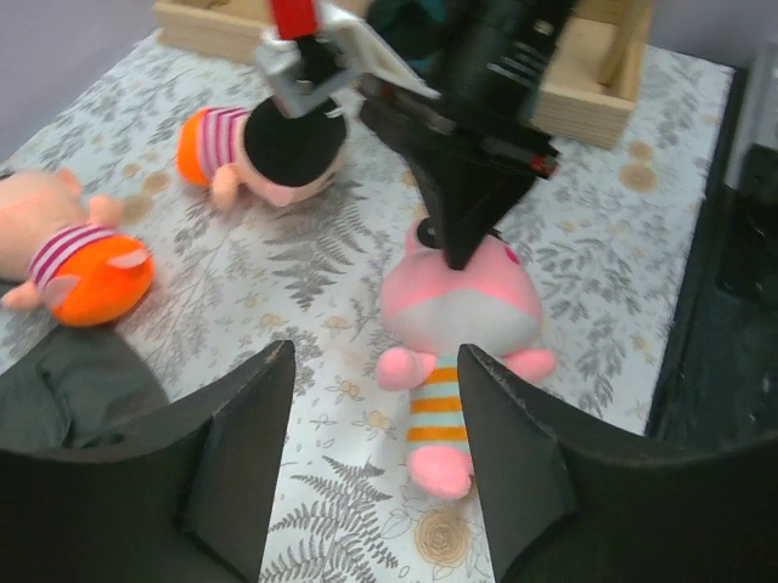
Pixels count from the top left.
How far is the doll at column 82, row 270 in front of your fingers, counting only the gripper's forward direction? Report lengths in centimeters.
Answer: 17.1 cm
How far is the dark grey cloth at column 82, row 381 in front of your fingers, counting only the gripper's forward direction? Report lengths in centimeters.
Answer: 11.4 cm
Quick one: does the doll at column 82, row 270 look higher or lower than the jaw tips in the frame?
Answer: higher
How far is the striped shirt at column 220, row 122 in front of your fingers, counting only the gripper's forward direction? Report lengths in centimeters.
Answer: 32.8 cm
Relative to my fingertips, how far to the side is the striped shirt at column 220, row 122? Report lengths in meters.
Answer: left: 0.150 m
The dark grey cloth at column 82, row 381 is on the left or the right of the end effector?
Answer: left
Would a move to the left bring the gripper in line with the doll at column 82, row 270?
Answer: yes
